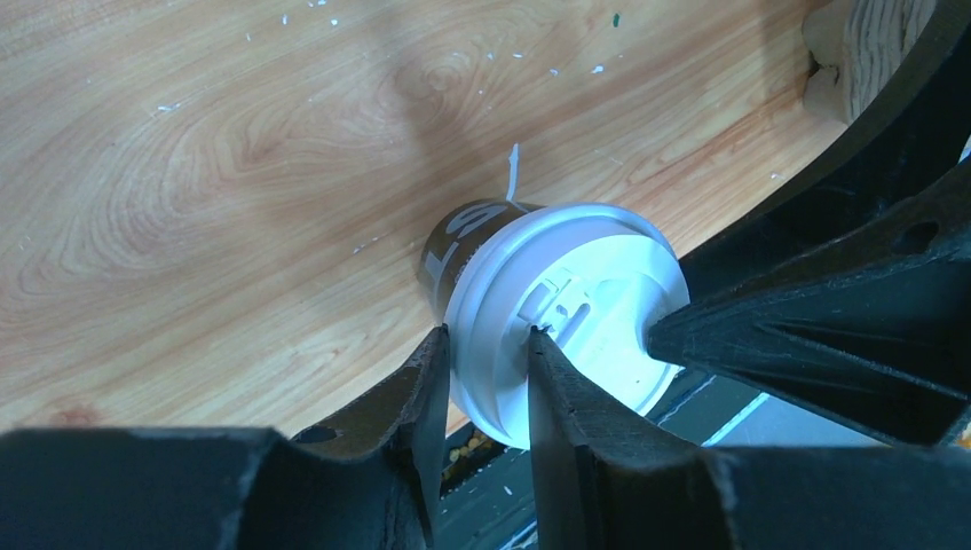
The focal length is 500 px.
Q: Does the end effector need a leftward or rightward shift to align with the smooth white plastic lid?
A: Right.
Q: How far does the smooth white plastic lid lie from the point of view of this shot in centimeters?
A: About 14.6cm.
